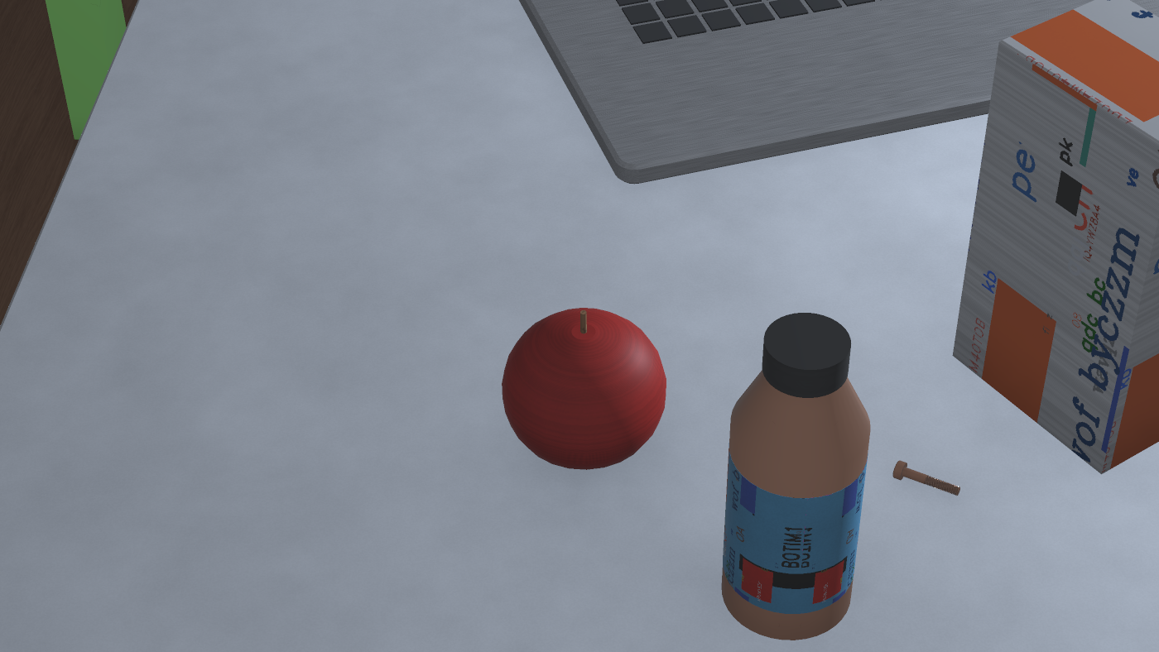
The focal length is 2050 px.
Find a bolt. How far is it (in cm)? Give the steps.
Location: (923, 478)
Edges: (894, 468), (958, 492)
Apparent span = √((958 − 894)² + (492 − 468)²) = 68 px
Actual span ≈ 2.7 cm
Depth = focal length × actual span / apparent span = 2050 × 2.7 / 68 = 81.4 cm
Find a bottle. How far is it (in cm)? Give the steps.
Location: (795, 483)
Edges: (727, 469), (863, 483)
Apparent span = √((863 − 727)² + (483 − 469)²) = 137 px
Actual span ≈ 4.9 cm
Depth = focal length × actual span / apparent span = 2050 × 4.9 / 137 = 73.3 cm
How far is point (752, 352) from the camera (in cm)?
89.4
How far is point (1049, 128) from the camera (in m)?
0.780
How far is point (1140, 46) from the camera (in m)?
0.780
